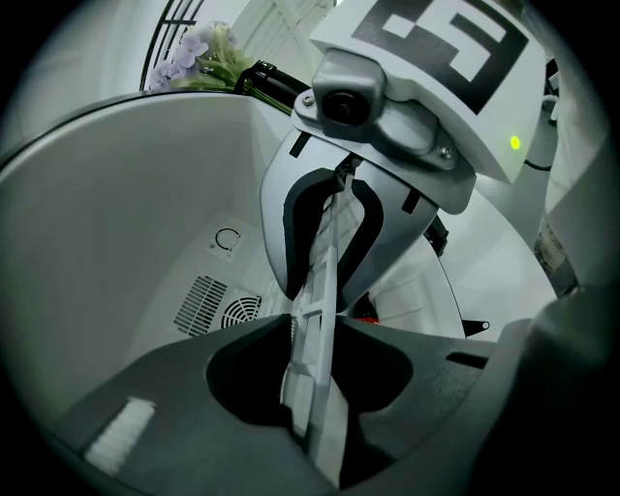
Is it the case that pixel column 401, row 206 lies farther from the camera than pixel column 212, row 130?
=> No
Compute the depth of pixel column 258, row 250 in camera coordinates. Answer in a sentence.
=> Pixel column 258, row 250 sits about 26.9 cm away.
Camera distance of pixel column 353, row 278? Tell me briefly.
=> 10.1 cm or so.
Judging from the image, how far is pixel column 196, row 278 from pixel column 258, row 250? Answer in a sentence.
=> That's roughly 11.8 cm.
